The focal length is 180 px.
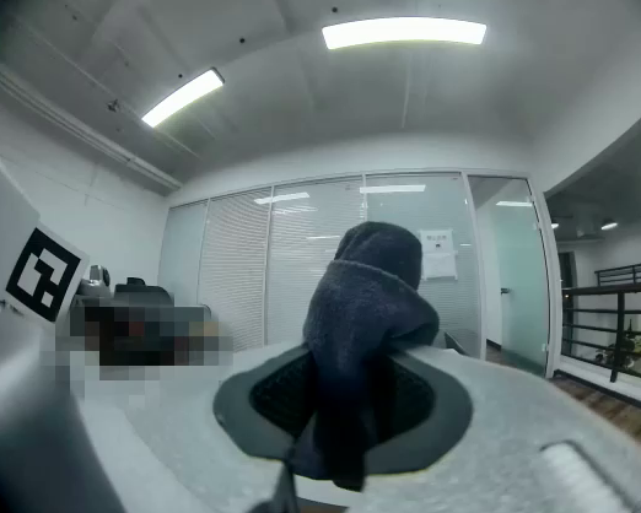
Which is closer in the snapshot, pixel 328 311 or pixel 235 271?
pixel 328 311

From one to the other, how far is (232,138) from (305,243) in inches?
92.55

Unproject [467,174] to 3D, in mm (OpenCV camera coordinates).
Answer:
(1632, -914, 1600)

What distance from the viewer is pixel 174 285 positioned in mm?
2526

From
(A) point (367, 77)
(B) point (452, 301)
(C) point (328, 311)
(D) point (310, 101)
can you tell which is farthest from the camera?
(D) point (310, 101)

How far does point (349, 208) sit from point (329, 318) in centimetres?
193.8

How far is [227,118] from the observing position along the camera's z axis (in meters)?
2.394

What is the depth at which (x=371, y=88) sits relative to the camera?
1874 mm

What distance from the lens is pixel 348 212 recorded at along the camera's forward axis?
1.917 meters

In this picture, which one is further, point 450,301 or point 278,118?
point 278,118

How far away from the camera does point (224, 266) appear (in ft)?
7.461

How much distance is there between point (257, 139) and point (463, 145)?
286.2cm

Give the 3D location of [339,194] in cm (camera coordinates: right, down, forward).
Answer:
(20.3, -68.6, 198.0)

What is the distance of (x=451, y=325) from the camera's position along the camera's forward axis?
147.1 cm

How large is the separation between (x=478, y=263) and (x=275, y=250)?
2.152 metres

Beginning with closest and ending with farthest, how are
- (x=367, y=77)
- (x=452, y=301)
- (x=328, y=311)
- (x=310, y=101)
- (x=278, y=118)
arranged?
(x=328, y=311)
(x=452, y=301)
(x=367, y=77)
(x=310, y=101)
(x=278, y=118)

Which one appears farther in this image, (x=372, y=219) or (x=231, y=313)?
(x=231, y=313)

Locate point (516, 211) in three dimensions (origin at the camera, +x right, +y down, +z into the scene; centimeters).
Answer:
(228.2, -50.4, 145.8)

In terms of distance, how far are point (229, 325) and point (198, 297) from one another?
654mm

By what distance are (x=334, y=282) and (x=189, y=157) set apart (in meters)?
4.253

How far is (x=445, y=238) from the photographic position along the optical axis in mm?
1599

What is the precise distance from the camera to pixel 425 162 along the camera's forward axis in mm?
1744

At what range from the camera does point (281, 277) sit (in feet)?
6.604
